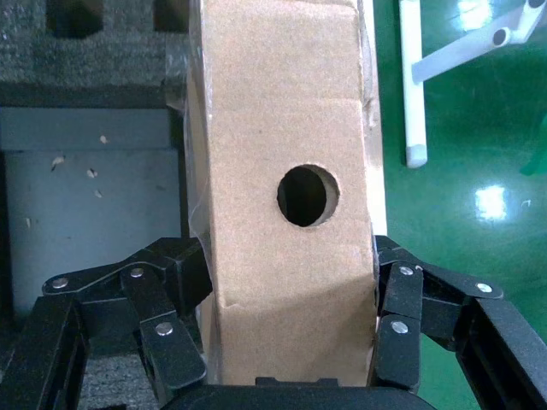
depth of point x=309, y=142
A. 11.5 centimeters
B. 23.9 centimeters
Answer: A.
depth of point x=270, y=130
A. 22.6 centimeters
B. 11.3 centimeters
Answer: B.
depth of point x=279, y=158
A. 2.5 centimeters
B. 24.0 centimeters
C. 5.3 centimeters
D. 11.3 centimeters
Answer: D.
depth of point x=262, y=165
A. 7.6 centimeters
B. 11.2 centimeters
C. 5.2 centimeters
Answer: B.
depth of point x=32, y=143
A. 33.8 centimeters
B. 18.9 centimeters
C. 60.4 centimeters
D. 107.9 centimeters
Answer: A.
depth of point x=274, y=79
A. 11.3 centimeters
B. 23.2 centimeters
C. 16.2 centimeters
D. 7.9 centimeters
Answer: A.
